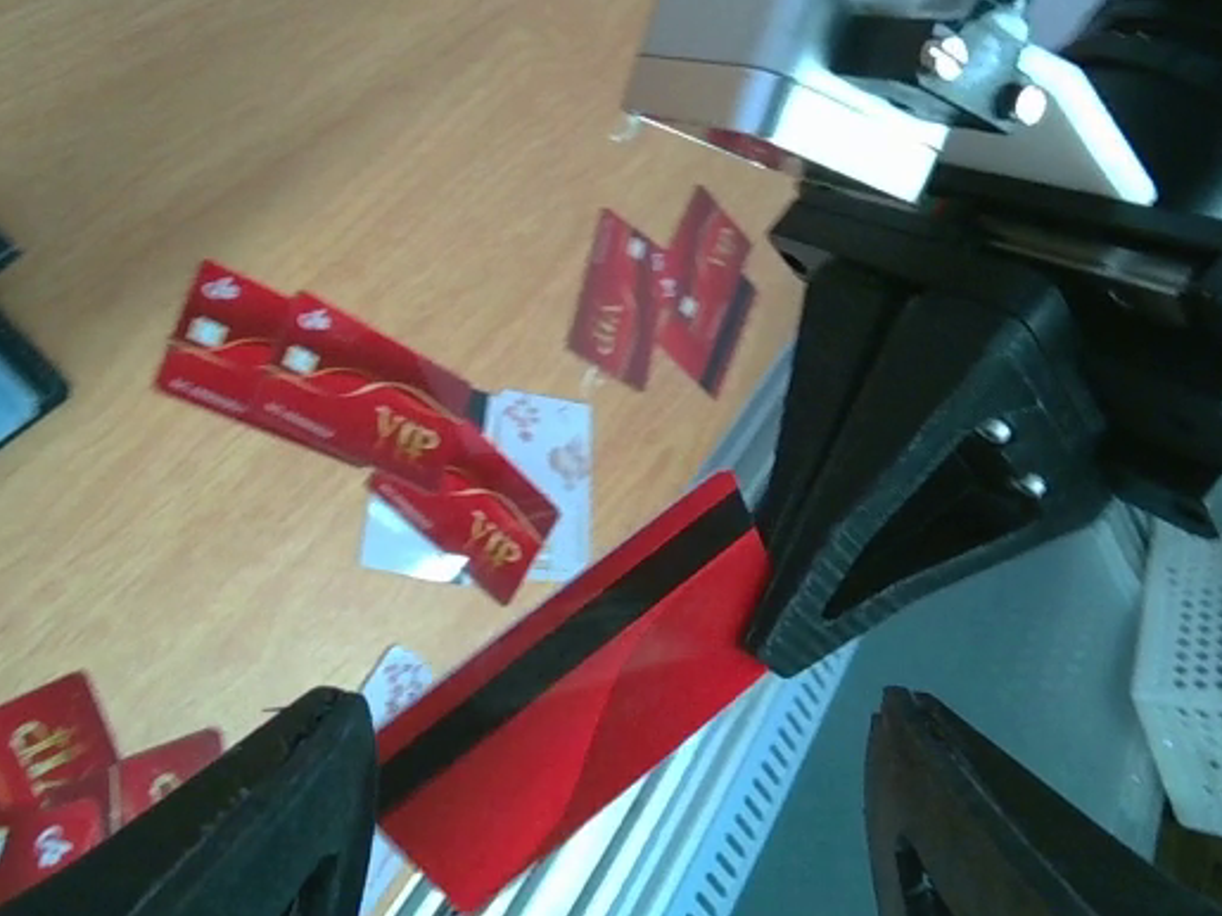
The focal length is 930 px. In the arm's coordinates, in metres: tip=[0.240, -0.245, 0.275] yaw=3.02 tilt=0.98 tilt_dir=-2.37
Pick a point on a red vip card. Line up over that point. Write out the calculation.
Red vip card: pixel (43, 739)
Going straight down, the gripper lands at: (37, 668)
Error right in the image ≈ 0.005 m
Error up in the image ≈ -0.021 m
Image right, in the arm's axes = (cos(yaw), sin(yaw)) = (cos(3.02), sin(3.02)) = (-0.993, 0.121)
Image up, in the arm's axes = (-sin(yaw), cos(yaw)) = (-0.121, -0.993)
Move = error right · image right + error up · image up = 0.005 · (-0.993, 0.121) + (-0.021) · (-0.121, -0.993) = (-0.002, 0.021) m
Target = tip + move = (0.240, -0.245) + (-0.002, 0.021) = (0.238, -0.224) m
Length of the move = √((-0.002)² + 0.021²) = 0.021 m
Lined up to begin with (within 0.02 m)? 0.021 ≥ 0.02, so no
